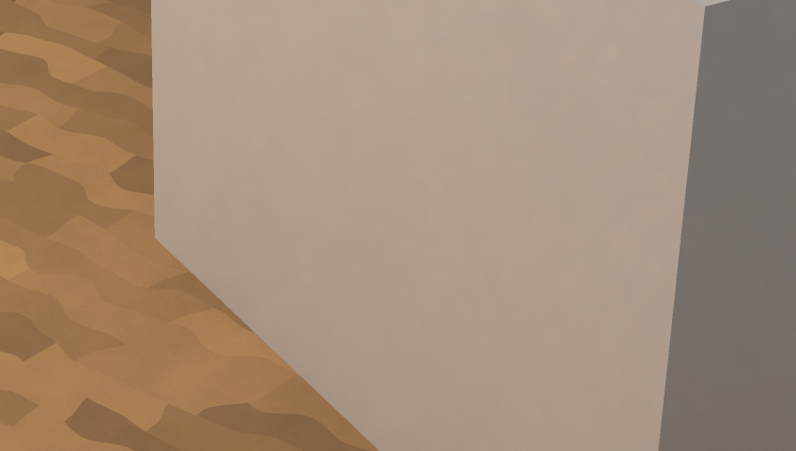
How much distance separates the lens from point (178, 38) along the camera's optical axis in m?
0.891

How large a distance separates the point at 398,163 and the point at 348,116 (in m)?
0.030

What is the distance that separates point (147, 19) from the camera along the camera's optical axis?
43.98 inches

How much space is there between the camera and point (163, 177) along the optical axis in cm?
93.1

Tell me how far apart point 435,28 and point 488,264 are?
71 millimetres

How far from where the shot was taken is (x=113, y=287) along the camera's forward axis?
0.920 m

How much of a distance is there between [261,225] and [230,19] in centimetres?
7.3

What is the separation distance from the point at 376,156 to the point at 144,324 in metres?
0.150

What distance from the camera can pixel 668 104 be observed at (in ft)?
2.129

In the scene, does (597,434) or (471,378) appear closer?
(597,434)

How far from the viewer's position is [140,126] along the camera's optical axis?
1.029 metres

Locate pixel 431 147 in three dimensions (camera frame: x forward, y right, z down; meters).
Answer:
(0.758, 0.010, -0.024)

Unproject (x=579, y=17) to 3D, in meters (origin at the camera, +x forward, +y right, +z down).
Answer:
(0.674, 0.049, -0.056)

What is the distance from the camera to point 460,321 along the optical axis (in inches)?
30.27

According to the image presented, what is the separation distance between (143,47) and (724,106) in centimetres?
49.0

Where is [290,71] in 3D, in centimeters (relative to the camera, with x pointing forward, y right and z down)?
(82.4, -3.5, -5.0)

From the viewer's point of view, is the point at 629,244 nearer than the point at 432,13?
Yes

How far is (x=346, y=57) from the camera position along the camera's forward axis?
78.9cm

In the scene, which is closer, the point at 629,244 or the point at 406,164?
the point at 629,244

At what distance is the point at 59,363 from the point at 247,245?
0.253 ft

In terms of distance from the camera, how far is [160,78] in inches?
35.93
